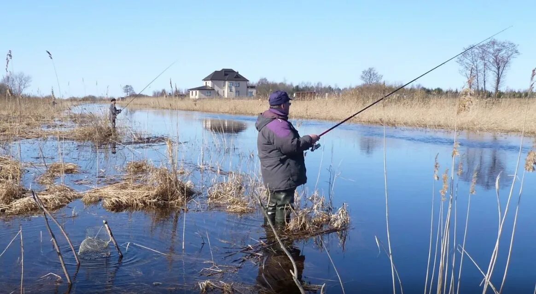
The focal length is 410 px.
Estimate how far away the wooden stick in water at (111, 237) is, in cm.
366.4
